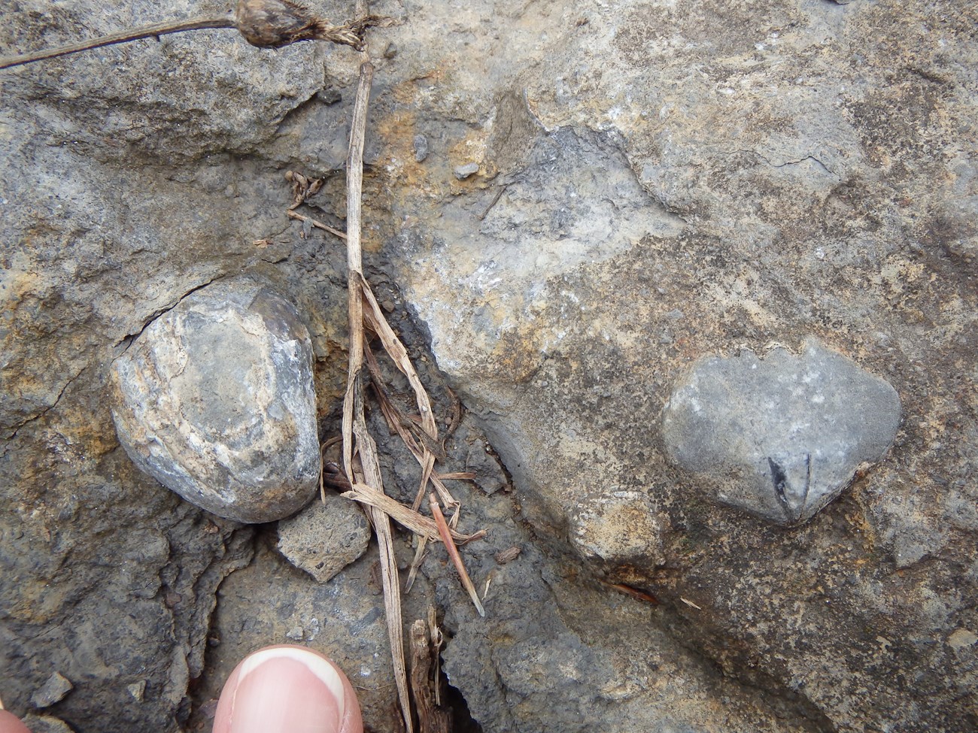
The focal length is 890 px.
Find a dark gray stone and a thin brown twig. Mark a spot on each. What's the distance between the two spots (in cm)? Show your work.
Dark gray stone: at (224, 403), depth ≈ 10.8 cm
Thin brown twig: at (403, 513), depth ≈ 12.2 cm
Offset in the image plane ≈ 2.6 cm
Depth offset = 12.2 - 10.8 = 1.4 cm
Straight-line distance = √(offset in the image plane² + depth offset²) = √(2.6² + 1.4²) = 3.0 cm
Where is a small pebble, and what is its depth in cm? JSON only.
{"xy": [325, 537], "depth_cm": 12.0}
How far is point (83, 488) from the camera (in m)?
0.114
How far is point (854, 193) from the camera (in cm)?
10.8
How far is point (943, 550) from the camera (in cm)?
10.2
